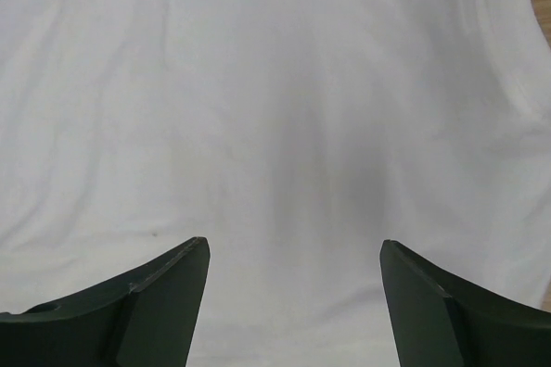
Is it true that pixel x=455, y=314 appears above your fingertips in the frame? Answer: no
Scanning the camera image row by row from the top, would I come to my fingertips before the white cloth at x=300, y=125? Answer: no
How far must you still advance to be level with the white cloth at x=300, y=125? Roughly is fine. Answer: around 11 cm
